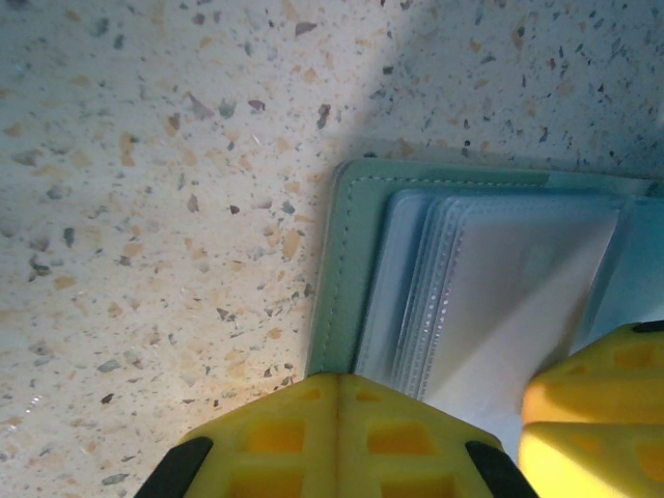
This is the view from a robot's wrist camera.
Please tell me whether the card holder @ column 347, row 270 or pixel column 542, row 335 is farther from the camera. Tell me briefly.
Farther: pixel column 542, row 335

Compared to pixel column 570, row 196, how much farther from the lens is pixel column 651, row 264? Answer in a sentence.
Pixel column 651, row 264 sits 0.037 metres further back.

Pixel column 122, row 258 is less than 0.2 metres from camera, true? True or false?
True

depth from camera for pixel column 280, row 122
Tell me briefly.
Roughly 0.070 metres.

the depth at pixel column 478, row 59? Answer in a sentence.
Its depth is about 0.082 metres.

